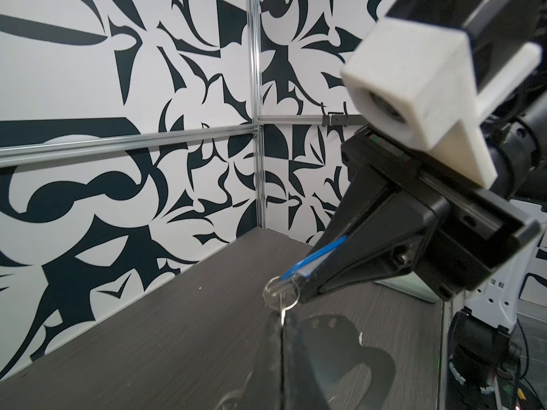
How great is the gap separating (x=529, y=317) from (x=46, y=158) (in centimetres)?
114.6

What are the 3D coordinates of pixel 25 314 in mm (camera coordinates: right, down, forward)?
(-533, 220, 523)

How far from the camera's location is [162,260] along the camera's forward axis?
2.464ft

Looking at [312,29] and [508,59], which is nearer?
[508,59]

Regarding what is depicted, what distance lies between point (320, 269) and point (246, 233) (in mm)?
902

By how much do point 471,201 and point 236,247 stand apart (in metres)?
0.855

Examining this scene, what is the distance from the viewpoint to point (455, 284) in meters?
0.125

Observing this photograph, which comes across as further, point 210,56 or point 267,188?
point 267,188

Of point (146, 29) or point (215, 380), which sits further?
point (146, 29)

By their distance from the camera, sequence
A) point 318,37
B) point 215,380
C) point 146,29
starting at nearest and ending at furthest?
1. point 215,380
2. point 146,29
3. point 318,37

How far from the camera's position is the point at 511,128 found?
0.116 meters

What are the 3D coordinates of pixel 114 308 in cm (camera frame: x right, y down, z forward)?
(-43.8, 26.5, 66.0)

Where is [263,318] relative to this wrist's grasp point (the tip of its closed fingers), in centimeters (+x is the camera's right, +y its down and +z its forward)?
(-2.6, 22.3, 49.9)

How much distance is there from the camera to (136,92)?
0.599 m

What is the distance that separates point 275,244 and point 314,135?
42.1cm

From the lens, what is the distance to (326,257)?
126 millimetres

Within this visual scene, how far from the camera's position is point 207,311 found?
24.66 inches

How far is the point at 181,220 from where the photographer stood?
0.781 m

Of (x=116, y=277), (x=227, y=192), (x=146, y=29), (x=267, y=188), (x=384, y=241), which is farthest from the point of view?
(x=267, y=188)

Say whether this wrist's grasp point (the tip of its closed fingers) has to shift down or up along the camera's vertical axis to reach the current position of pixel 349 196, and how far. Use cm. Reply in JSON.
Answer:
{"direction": "up", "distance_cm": 5.2}

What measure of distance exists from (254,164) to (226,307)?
0.577m

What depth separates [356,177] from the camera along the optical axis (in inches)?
5.13

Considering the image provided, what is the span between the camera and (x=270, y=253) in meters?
0.867

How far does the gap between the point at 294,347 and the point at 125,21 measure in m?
0.749

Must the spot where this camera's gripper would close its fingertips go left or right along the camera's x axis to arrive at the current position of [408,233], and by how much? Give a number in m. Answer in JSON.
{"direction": "right", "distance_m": 0.061}

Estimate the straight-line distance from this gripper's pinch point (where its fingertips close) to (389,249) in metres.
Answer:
0.065

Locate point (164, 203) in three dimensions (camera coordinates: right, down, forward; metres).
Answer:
(-0.335, -0.007, 0.724)
